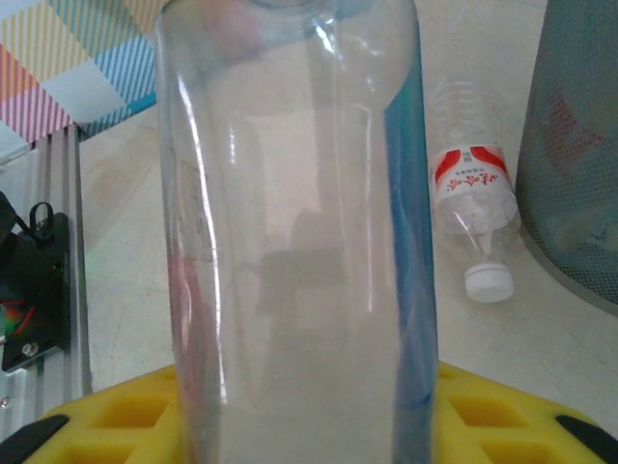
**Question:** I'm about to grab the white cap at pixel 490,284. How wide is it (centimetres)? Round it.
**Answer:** Close to 3 cm.

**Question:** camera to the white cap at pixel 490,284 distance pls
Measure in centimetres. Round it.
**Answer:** About 26 cm.

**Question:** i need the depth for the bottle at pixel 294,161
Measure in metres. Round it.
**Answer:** 0.06 m, roughly.

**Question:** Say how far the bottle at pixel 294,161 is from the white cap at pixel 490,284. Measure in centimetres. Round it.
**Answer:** That's roughly 24 cm.

